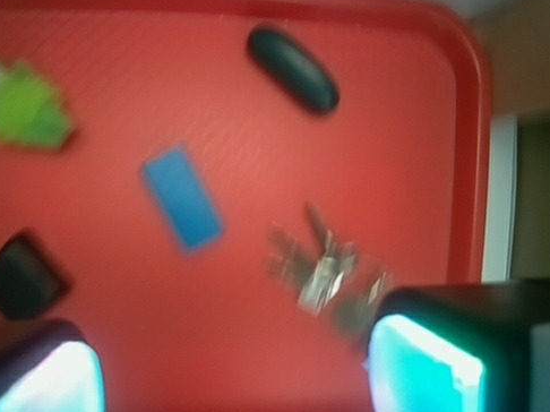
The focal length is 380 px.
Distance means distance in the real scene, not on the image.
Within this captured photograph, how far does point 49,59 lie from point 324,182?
196 mm

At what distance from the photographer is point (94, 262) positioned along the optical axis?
0.230 m

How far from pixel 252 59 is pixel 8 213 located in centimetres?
18.6

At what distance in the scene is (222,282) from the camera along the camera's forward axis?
24.9cm

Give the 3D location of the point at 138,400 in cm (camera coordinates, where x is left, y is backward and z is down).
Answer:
(9.2, -24.1, 13.2)

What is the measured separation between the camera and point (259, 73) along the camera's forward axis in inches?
9.72

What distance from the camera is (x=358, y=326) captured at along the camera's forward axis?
0.898 feet

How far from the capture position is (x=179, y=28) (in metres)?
0.234

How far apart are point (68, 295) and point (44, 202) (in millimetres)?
62

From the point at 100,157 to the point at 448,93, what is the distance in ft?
0.821

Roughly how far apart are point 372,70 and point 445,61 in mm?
60

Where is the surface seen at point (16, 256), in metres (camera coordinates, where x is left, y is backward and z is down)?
(0.157, -0.210, 0.031)

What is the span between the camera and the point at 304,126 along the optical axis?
0.841ft

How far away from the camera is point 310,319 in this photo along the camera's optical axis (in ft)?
0.871

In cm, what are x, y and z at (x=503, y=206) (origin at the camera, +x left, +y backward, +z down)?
(-18.0, -30.1, 0.0)

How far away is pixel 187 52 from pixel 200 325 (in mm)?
180

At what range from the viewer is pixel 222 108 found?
0.243m

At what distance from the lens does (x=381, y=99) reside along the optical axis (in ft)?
0.879
